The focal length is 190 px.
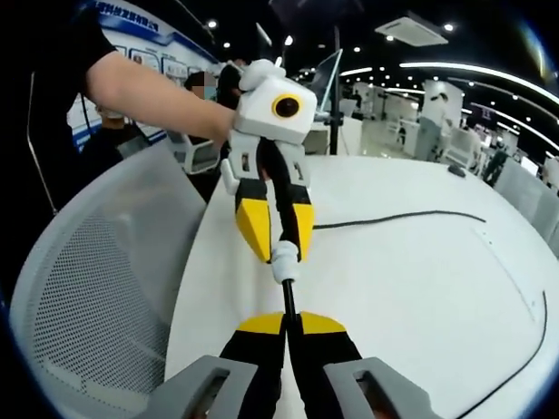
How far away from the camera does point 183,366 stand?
12.3 cm

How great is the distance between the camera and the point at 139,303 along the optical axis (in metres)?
0.17

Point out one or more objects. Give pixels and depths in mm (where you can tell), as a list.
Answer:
- gland (284, 258): 132 mm
- cable (288, 298)
- grey mesh chair (95, 267)

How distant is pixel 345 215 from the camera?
0.34 metres

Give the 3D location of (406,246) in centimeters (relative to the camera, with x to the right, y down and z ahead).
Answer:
(20.2, 5.6, 25.6)

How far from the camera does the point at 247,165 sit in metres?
0.17

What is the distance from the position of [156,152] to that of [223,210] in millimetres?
177

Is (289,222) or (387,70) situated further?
(387,70)

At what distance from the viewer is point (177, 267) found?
25.5cm

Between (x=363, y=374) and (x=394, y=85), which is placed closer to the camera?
(x=363, y=374)

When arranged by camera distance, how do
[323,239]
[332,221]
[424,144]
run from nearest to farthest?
1. [323,239]
2. [332,221]
3. [424,144]

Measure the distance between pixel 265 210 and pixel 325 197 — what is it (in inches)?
10.51

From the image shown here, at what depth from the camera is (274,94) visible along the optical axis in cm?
14.7

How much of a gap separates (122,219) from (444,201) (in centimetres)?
67.7

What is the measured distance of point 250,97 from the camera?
151 mm

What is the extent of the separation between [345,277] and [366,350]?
9.8 centimetres

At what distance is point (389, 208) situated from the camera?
1.156 ft

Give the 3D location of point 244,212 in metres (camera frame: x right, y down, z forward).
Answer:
(-0.027, 0.002, 0.145)
